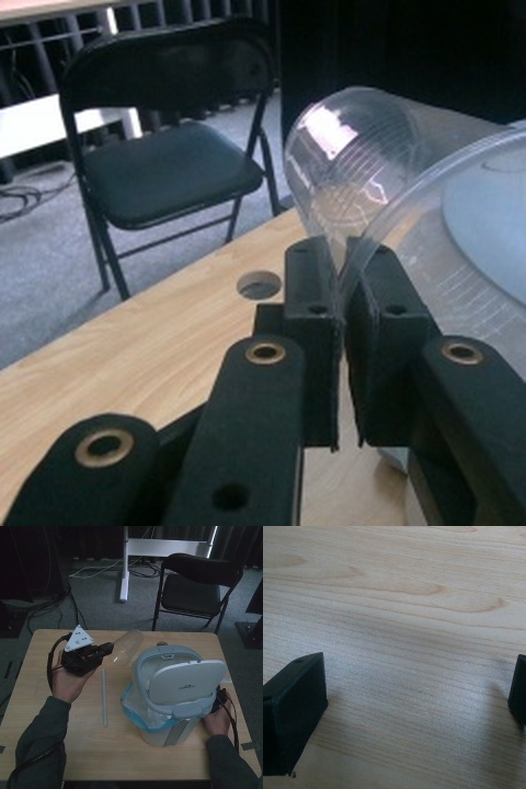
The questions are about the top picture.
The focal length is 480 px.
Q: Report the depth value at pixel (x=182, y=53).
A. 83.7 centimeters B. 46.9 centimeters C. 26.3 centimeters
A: A
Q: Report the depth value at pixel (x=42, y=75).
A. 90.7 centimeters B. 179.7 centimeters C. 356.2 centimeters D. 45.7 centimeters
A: B
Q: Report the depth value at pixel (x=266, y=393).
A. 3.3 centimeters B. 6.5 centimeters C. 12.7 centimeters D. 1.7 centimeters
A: B
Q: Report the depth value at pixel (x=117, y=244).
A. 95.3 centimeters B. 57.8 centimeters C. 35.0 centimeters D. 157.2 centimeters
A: D
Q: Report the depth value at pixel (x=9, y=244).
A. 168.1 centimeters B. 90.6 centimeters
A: A
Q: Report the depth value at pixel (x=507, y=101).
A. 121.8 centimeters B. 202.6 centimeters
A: A
